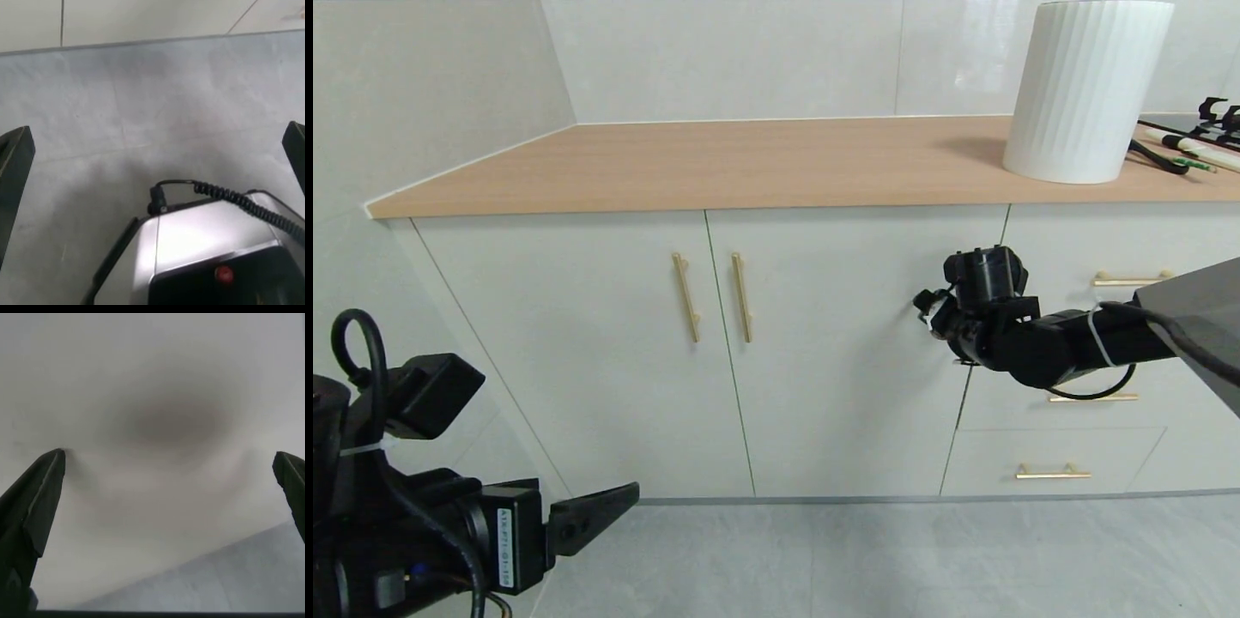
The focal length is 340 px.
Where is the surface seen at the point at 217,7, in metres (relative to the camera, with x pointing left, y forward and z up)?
(-0.124, 0.666, 0.283)

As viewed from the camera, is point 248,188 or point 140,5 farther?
point 248,188

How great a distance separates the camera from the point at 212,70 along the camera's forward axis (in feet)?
2.956

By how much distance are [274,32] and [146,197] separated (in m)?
0.601

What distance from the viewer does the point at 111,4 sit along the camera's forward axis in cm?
57.5

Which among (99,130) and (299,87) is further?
(299,87)

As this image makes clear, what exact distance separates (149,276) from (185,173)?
1.143 feet

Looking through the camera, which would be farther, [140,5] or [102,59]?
[102,59]

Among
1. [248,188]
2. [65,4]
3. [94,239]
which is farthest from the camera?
[248,188]

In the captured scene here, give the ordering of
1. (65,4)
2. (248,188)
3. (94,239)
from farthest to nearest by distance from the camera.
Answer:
(248,188) > (94,239) > (65,4)

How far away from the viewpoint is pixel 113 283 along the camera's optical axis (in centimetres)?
52.1

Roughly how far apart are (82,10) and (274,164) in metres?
0.610

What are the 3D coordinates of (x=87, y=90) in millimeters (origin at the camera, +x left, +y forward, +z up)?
(158, 795, 148)

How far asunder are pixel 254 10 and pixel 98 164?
47.0 cm

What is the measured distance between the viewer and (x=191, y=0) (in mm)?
620

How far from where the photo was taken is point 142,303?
1.657 feet

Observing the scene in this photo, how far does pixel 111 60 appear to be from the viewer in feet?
2.705

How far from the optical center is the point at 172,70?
34.15 inches

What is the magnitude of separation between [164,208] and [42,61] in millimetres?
462

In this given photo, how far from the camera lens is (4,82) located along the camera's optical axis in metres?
0.741

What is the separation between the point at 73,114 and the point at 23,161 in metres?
0.644

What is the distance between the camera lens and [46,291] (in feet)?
2.270

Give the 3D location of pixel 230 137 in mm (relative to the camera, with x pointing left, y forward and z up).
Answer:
(-196, 879, 38)
